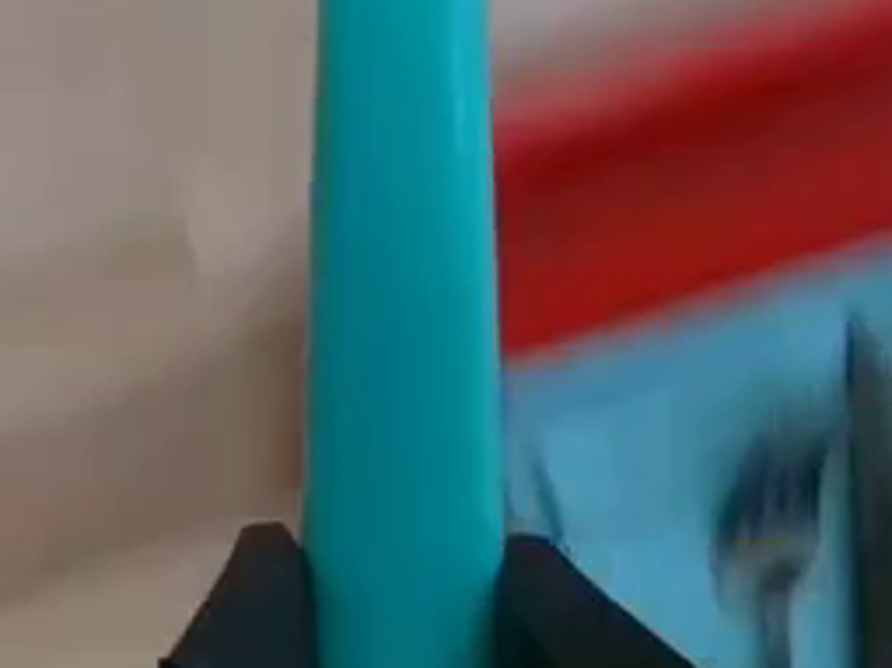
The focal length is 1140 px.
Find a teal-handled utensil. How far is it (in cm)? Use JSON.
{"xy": [404, 183], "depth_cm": 9.7}
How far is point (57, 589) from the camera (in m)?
0.23
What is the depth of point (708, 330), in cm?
24.4
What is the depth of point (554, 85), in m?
0.22
